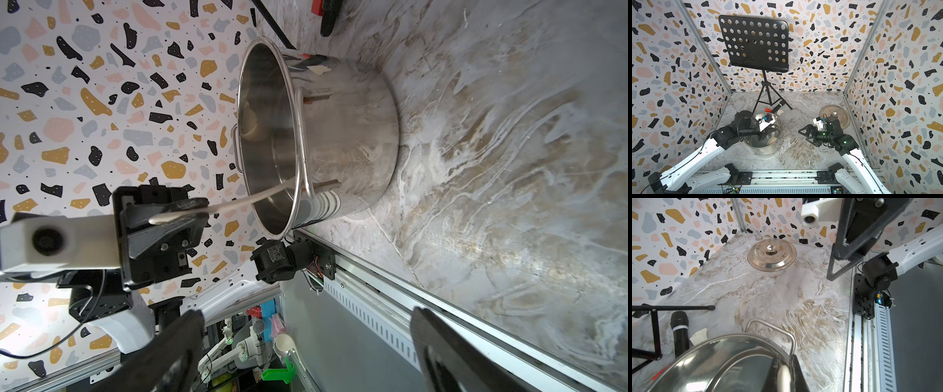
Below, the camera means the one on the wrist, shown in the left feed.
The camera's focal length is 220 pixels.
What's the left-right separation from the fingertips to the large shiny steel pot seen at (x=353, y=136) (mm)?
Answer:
right: 53 millimetres
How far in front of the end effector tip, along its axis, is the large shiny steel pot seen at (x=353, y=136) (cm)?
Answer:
approx. 21.0 centimetres
